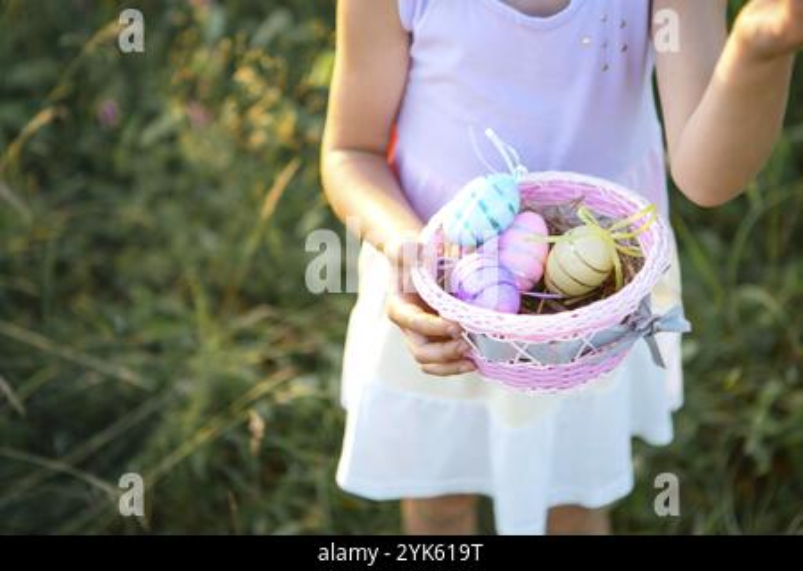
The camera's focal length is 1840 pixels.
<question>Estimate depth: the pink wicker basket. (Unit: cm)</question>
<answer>~117 centimetres</answer>
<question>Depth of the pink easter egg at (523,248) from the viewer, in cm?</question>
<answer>~124 centimetres</answer>
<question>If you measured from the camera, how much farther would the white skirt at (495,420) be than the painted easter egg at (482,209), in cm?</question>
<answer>~21 centimetres</answer>
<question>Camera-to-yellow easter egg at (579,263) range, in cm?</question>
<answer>~122 centimetres</answer>
